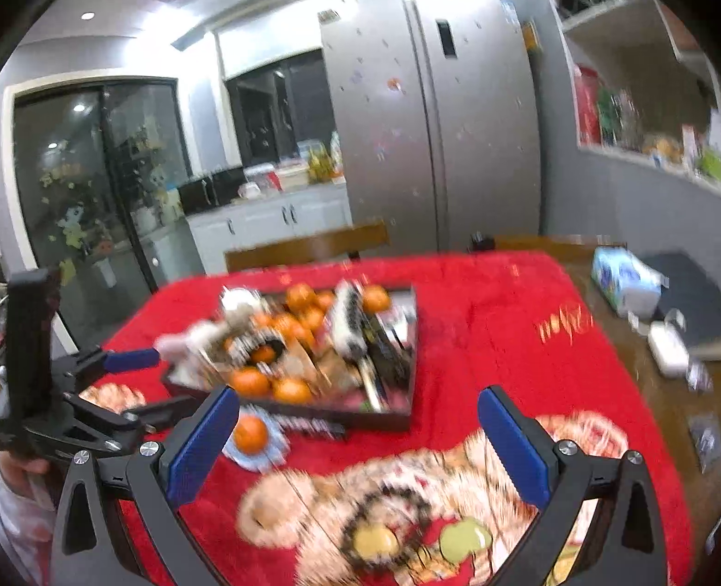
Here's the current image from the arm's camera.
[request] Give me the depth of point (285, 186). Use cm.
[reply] 173.5
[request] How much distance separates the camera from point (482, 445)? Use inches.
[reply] 8.2
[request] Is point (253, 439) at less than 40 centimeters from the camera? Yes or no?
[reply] Yes.
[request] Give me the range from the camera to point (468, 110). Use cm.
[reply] 94.4
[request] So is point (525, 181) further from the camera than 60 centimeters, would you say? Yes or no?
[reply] Yes.
